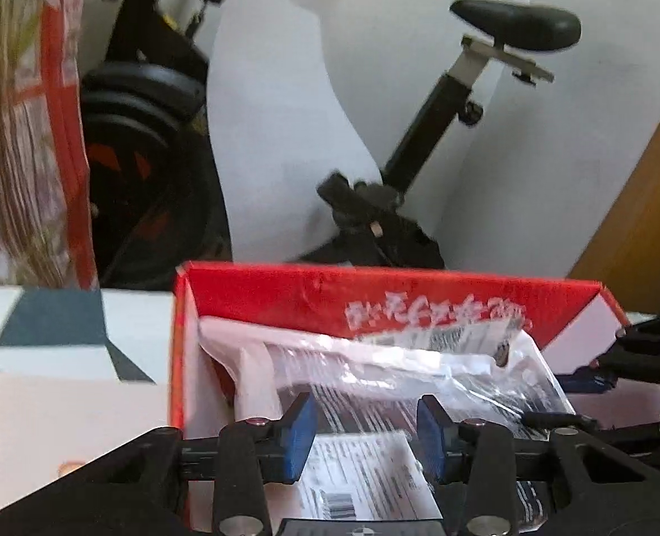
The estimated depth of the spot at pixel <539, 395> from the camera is 10 inches.
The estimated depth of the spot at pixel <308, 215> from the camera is 29 inches.
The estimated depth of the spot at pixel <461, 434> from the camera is 4 inches.
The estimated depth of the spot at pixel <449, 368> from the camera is 11 inches.
